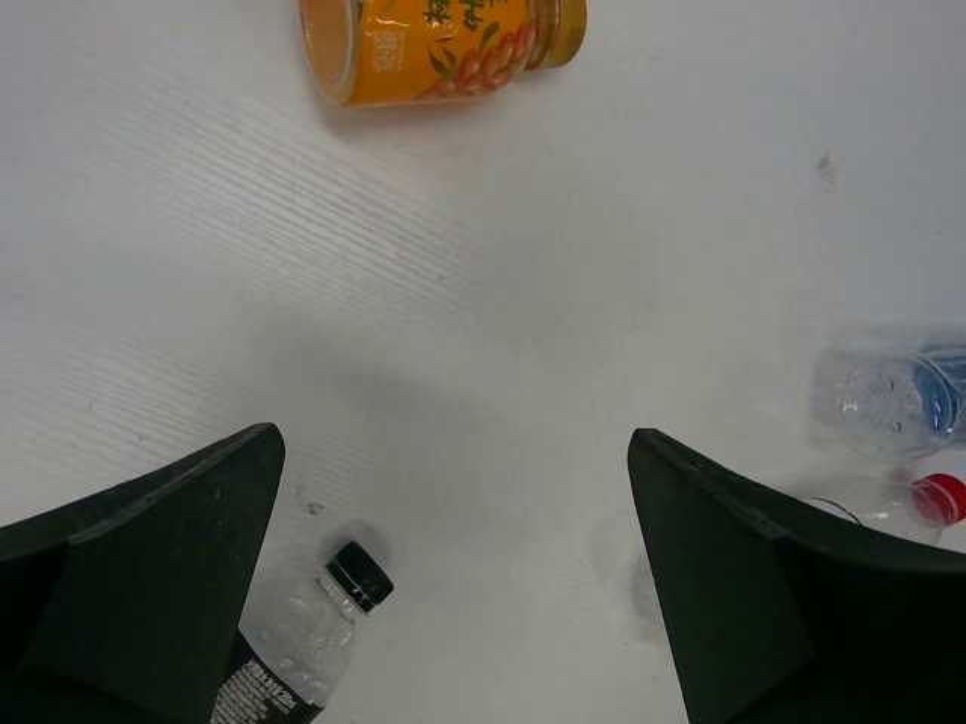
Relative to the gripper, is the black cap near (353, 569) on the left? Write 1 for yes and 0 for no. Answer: 1
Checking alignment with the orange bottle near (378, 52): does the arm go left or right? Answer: left
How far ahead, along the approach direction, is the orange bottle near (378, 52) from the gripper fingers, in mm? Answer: 138 mm
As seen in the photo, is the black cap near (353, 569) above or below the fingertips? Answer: below
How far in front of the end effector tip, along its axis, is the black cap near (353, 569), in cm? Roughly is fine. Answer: 2 cm
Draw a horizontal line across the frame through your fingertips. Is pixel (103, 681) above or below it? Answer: below
